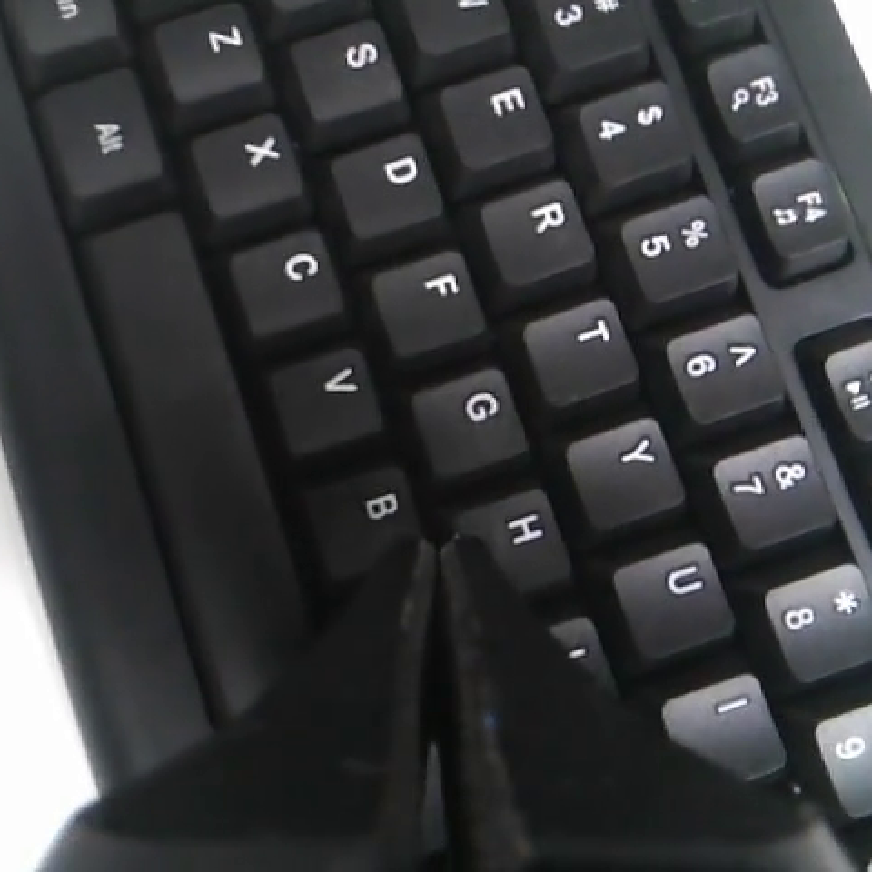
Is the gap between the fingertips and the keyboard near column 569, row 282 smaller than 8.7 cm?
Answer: yes
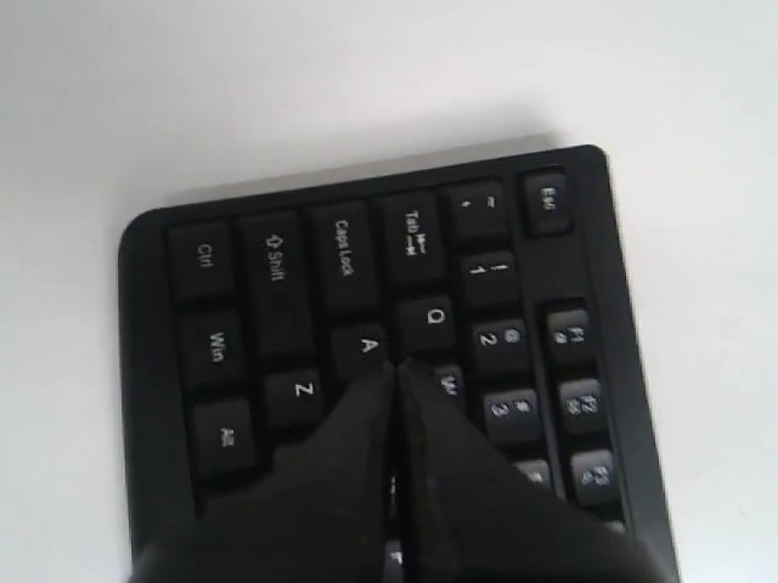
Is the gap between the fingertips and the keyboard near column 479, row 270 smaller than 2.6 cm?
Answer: no
